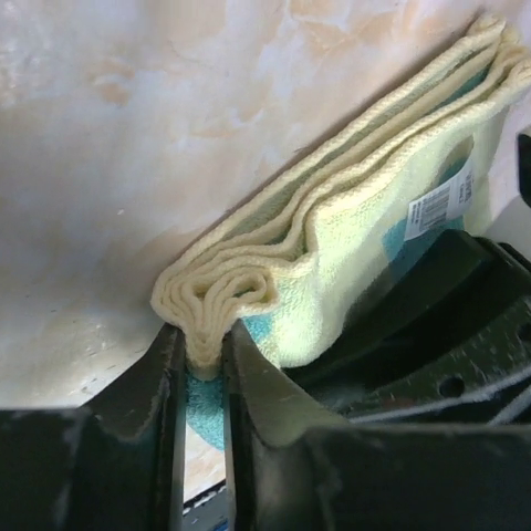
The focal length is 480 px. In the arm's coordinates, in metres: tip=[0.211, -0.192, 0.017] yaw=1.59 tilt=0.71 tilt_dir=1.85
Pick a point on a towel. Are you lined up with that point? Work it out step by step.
Towel: at (342, 221)
Going straight down, the gripper lands at: (183, 308)
Error right in the image ≈ 0.053 m
Error up in the image ≈ 0.020 m
Image right, in the arm's axes = (cos(yaw), sin(yaw)) = (cos(1.59), sin(1.59)) = (-0.019, 1.000)
Image up, in the arm's axes = (-sin(yaw), cos(yaw)) = (-1.000, -0.019)
Move = error right * image right + error up * image up = 0.053 * (-0.019, 1.000) + 0.020 * (-1.000, -0.019) = (-0.021, 0.053) m
New position = tip + move = (0.211, -0.192) + (-0.021, 0.053) = (0.190, -0.139) m
Length of the move = sqrt((-0.021)^2 + 0.053^2) = 0.057 m
Lined up (within 0.02 m)? 0.057 >= 0.02, so no
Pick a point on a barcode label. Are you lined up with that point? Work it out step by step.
Barcode label: at (439, 207)
Going straight down, the gripper lands at: (183, 308)
Error right in the image ≈ 0.117 m
Error up in the image ≈ 0.003 m
Image right, in the arm's axes = (cos(yaw), sin(yaw)) = (cos(1.59), sin(1.59)) = (-0.019, 1.000)
Image up, in the arm's axes = (-sin(yaw), cos(yaw)) = (-1.000, -0.019)
Move = error right * image right + error up * image up = 0.117 * (-0.019, 1.000) + 0.003 * (-1.000, -0.019) = (-0.005, 0.117) m
New position = tip + move = (0.211, -0.192) + (-0.005, 0.117) = (0.206, -0.075) m
Length of the move = sqrt((-0.005)^2 + 0.117^2) = 0.117 m
Lined up (within 0.02 m)? 0.117 >= 0.02, so no
